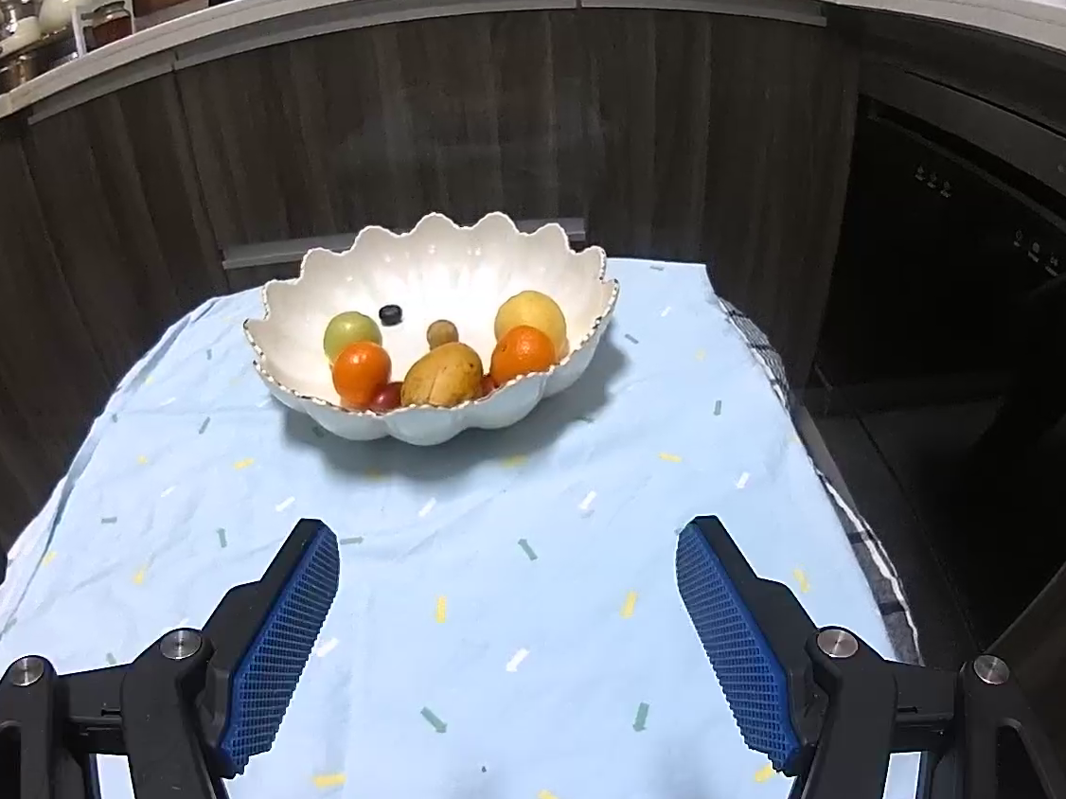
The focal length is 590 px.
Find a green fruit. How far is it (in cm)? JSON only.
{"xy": [353, 327], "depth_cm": 43.7}
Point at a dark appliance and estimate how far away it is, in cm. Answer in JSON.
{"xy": [942, 327], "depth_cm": 54.6}
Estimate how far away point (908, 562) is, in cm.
61.3
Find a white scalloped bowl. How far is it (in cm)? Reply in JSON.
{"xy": [442, 271], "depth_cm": 54.1}
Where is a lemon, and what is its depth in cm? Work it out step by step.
Pixel: (532, 310)
Opposite edges: (499, 309), (566, 331)
Span in pixels = √((566 - 499)² + (331 - 309)²) = 71 px
True span ≈ 5.2 cm
Depth = focal length × true span / span in pixels = 590 × 5.2 / 71 = 43.2 cm
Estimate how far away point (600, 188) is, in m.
0.797
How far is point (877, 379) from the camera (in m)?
0.713
